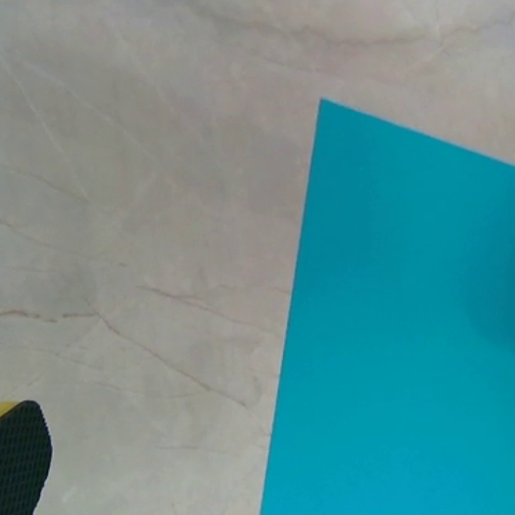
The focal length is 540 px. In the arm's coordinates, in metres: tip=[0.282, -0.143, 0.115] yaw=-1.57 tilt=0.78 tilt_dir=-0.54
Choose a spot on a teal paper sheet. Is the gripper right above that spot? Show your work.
Teal paper sheet: at (459, 290)
Going straight down, the gripper lands at: (171, 382)
Gap right in the image ≈ 0.123 m
Gap up in the image ≈ 0.033 m
Image right, in the arm's axes = (cos(yaw), sin(yaw)) = (cos(-1.57), sin(-1.57)) = (0.001, -1.000)
Image up, in the arm's axes = (-sin(yaw), cos(yaw)) = (1.000, 0.001)
Move = gap right × image right + gap up × image up = 0.123 × (0.001, -1.000) + 0.033 × (1.000, 0.001) = (0.033, -0.123) m
Target = tip + move = (0.282, -0.143) + (0.033, -0.123) = (0.315, -0.266) m
Distance to move = √(0.033² + (-0.123)²) = 0.127 m
Lined up (within 0.02 m)? 0.127 ≥ 0.02, so no
